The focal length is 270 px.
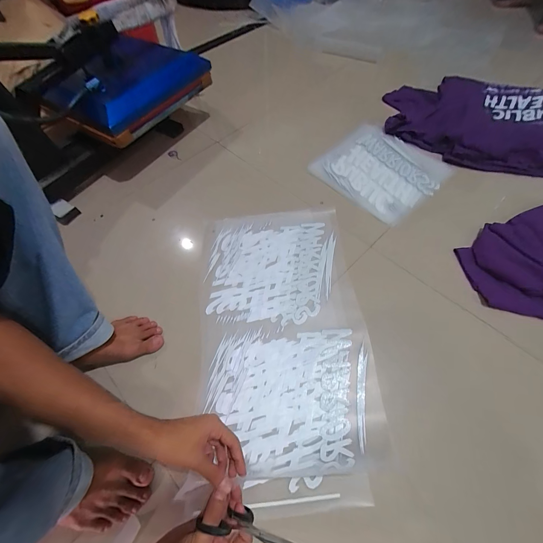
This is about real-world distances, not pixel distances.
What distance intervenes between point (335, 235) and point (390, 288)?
0.597 feet

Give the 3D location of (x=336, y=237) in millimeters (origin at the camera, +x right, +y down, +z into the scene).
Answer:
(162, -84, 662)

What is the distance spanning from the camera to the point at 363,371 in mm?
505

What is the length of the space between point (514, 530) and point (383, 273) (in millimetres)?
448

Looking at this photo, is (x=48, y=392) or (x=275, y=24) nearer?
(x=48, y=392)

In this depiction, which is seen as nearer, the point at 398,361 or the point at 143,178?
the point at 398,361

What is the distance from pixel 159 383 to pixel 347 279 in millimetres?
447

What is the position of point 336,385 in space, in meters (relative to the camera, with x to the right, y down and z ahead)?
(0.121, 0.212, 0.494)

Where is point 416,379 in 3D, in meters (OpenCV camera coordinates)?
(0.278, 0.207, 0.512)

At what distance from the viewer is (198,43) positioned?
1.81 m

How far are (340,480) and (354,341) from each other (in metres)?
0.23

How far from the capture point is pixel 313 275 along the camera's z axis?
0.61 metres

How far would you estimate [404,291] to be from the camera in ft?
1.90

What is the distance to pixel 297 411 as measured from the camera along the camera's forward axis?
47.5 cm

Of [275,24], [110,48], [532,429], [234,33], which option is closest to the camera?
[532,429]

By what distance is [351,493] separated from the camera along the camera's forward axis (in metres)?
0.41

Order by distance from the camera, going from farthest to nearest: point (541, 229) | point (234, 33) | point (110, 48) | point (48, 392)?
point (234, 33) > point (110, 48) > point (541, 229) > point (48, 392)

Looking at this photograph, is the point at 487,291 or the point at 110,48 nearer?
the point at 487,291

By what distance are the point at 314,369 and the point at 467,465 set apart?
289 mm

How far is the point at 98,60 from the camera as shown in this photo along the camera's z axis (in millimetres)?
752

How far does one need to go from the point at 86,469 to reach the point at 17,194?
40.4cm

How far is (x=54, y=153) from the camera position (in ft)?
2.36

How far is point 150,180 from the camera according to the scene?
81.0 centimetres
